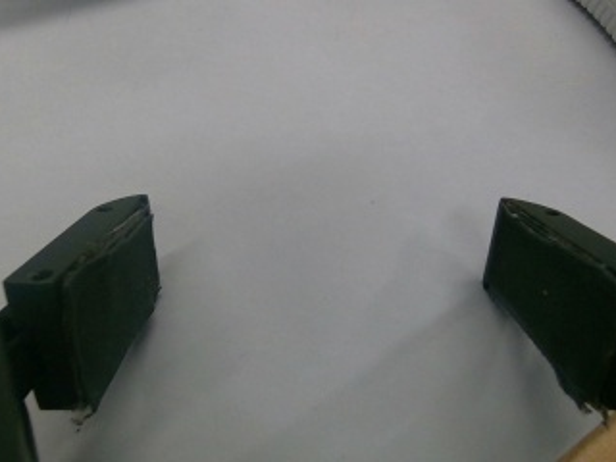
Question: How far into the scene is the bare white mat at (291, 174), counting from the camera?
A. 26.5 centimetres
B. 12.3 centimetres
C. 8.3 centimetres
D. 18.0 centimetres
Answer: B. 12.3 centimetres

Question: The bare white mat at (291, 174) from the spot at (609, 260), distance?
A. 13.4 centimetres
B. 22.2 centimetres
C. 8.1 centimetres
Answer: C. 8.1 centimetres

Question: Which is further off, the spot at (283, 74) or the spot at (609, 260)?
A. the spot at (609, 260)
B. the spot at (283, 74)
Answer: B. the spot at (283, 74)

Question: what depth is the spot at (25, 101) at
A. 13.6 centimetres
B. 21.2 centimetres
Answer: A. 13.6 centimetres

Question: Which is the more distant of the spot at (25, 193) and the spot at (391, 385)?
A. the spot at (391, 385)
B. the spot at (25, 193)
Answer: B. the spot at (25, 193)

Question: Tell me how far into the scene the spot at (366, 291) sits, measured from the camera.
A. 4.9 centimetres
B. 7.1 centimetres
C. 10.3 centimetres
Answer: C. 10.3 centimetres

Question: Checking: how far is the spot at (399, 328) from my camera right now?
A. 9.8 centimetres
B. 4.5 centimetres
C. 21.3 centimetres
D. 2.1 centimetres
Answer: A. 9.8 centimetres

